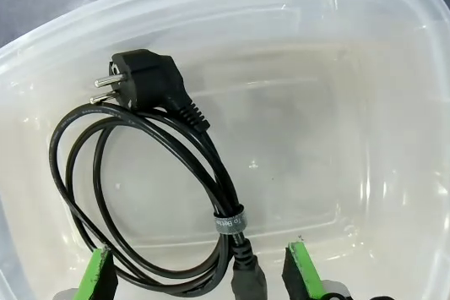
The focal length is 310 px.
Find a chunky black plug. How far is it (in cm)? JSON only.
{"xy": [153, 84], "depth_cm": 18.0}
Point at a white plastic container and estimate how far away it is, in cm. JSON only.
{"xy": [325, 75], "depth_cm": 20.5}
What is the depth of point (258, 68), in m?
0.211
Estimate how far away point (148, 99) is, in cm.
18.3
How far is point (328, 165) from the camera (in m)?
0.224
